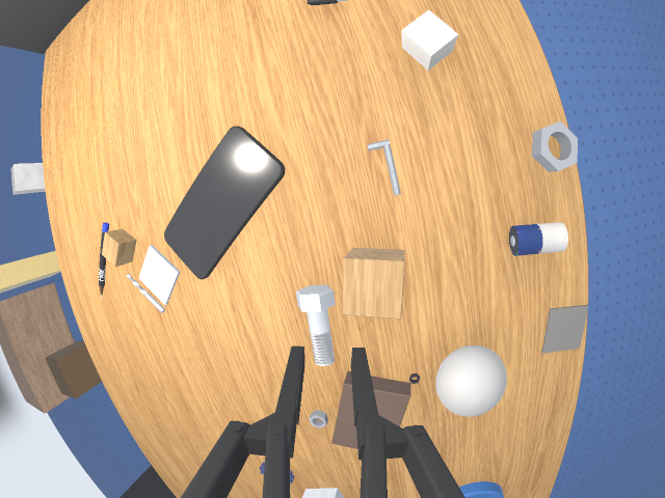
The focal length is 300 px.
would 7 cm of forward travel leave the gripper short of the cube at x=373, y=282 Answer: yes
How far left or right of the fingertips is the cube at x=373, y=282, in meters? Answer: 0.033 m right or so.
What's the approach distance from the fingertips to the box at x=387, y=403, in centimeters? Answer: That'd be 7.9 cm.
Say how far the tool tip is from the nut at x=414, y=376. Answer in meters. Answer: My estimate: 0.174 m.
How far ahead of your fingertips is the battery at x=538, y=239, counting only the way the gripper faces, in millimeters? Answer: Around 84 mm forward.
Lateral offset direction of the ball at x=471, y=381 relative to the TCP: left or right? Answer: Looks like right.
